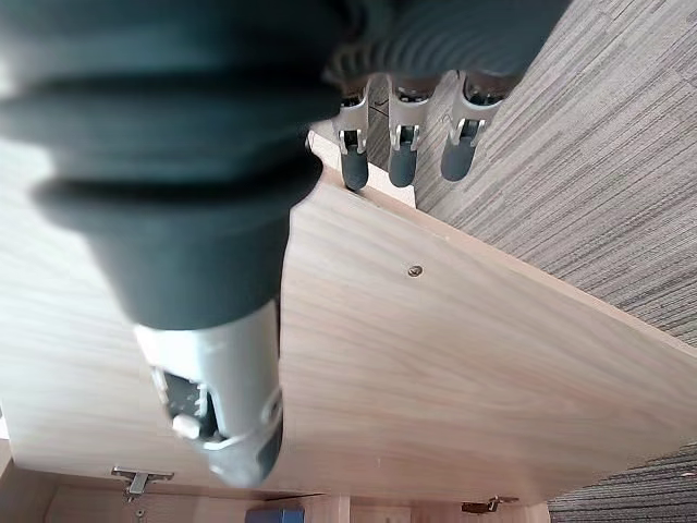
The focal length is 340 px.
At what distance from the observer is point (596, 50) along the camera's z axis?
72.6cm

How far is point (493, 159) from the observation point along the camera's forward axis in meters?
0.91

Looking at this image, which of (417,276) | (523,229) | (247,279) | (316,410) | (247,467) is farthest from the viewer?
(523,229)

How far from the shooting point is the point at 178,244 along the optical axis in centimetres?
5.3

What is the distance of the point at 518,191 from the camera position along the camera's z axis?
33.60 inches

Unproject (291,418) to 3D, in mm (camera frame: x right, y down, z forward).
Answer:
(-38, 133, 325)

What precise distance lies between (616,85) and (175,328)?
963mm

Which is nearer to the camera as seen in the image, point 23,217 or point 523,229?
point 23,217

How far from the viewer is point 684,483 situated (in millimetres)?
533

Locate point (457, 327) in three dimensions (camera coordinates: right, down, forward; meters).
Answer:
(0.087, 0.034, 0.237)

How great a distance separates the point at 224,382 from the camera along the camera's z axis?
2.80 inches

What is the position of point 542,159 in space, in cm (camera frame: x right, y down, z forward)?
(49.4, -27.8, 81.0)

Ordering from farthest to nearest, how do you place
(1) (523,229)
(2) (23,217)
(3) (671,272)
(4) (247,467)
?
(1) (523,229) > (3) (671,272) > (2) (23,217) > (4) (247,467)

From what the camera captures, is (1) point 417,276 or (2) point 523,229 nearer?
(1) point 417,276

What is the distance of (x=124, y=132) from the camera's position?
4.6cm

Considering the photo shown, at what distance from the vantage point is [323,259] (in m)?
0.19

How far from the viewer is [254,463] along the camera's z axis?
9.0 centimetres

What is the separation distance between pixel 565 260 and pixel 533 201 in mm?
165

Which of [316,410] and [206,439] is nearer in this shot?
[206,439]

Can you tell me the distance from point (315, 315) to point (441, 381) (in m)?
0.14

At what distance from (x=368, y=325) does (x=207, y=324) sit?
17.6 cm

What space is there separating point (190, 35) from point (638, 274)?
33.00 inches

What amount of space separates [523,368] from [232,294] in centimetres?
28.5
